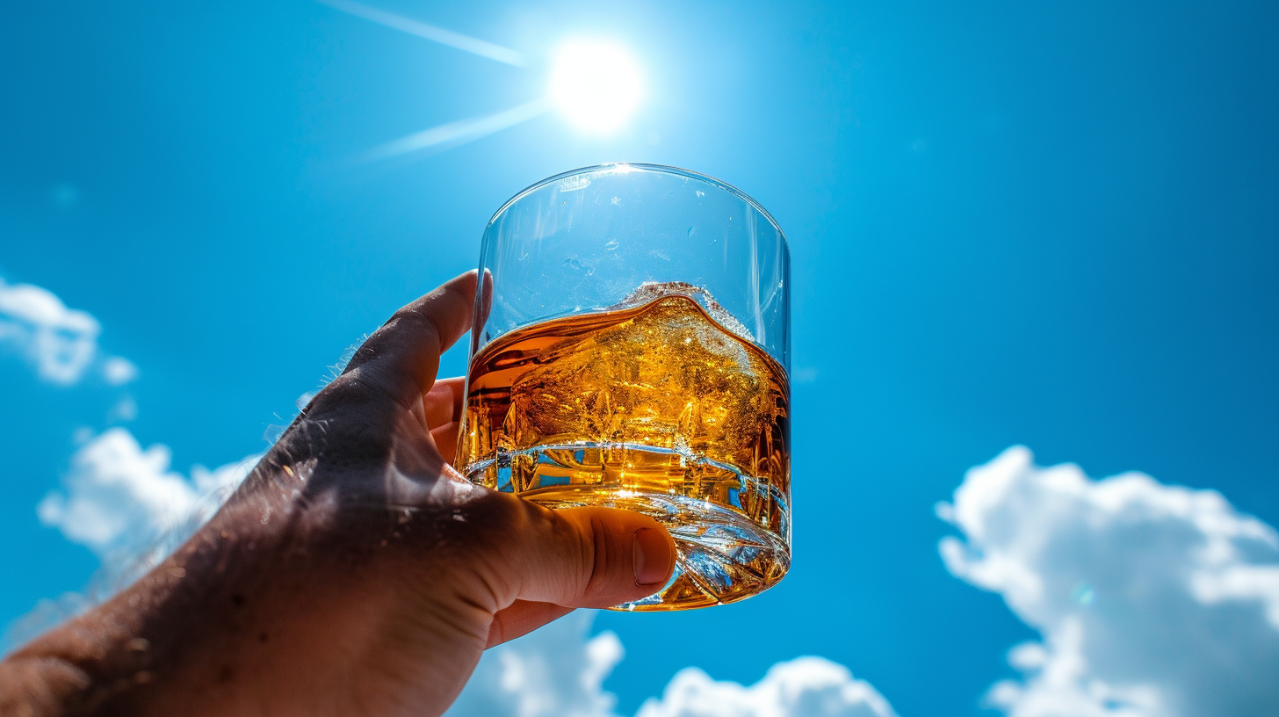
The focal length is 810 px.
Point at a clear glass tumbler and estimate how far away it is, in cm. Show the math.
Pixel: (642, 367)
Edge pixels: (569, 171), (726, 602)
Span in pixels = sqrt((726 - 569)**2 + (602 - 171)**2) = 459 px
Real span ~ 11.8 cm
Distance from the camera = focal length * real span / span in pixels = 810 * 11.8 / 459 = 20.8 cm
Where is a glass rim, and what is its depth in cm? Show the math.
Pixel: (653, 170)
Edge pixels: (493, 213), (776, 220)
Span in pixels = sqrt((776 - 493)**2 + (220 - 213)**2) = 283 px
Real span ~ 7.7 cm
Distance from the camera = focal length * real span / span in pixels = 810 * 7.7 / 283 = 22.0 cm
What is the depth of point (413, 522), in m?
0.179
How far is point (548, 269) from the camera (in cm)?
21.0
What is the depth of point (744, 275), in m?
0.219
